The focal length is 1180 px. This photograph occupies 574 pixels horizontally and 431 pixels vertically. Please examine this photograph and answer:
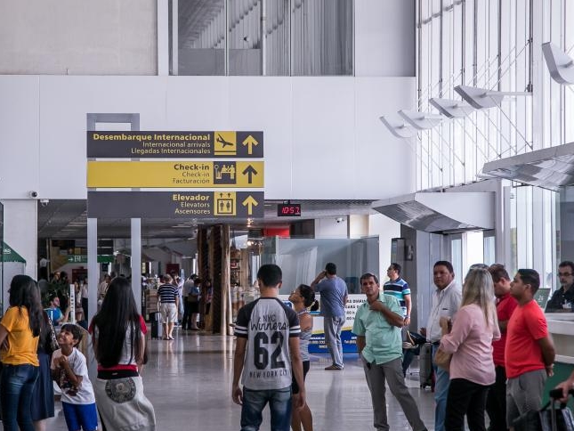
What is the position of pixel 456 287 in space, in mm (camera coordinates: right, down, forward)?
(1562, 659, 10956)

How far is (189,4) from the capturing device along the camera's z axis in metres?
23.7

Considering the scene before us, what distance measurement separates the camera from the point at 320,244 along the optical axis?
25.3 metres

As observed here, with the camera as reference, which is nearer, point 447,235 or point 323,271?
point 447,235

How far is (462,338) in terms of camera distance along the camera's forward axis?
27.8 ft

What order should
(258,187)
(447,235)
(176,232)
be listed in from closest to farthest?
(258,187), (447,235), (176,232)

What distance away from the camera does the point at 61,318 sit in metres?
16.8

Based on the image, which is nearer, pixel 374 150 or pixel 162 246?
pixel 374 150

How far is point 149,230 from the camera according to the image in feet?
127

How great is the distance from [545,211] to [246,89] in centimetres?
886

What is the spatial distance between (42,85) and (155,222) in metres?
10.4

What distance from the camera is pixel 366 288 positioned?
444 inches

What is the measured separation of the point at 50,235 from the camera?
41.5 m

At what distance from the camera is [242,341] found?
27.4 ft

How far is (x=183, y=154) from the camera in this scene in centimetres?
1628

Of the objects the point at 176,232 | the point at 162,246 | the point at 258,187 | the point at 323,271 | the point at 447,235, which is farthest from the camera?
the point at 162,246

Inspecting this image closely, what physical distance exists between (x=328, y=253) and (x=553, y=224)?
10.1 metres

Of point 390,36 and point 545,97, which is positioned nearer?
point 545,97

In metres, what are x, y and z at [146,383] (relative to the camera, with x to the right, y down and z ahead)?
(-2.11, 2.52, 17.66)

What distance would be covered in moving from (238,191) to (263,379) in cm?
863

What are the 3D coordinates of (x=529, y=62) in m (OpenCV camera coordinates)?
(3.77, -2.38, 18.60)

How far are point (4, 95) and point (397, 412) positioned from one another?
39.6 ft

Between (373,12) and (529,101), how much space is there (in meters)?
6.23
